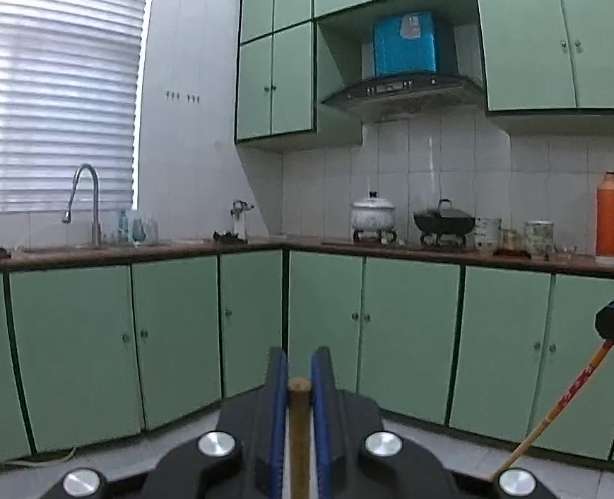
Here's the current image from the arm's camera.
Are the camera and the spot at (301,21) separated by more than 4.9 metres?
no
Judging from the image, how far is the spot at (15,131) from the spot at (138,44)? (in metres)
Around 0.84 metres, point to point.
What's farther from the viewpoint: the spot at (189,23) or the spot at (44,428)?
Probably the spot at (189,23).
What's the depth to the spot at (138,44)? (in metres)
About 2.06 metres.
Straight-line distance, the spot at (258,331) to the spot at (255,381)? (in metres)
About 0.27 metres, straight-line.
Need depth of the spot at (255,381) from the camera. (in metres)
It's 2.14 metres away.
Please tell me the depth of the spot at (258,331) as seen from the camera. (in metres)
It's 2.13 metres away.
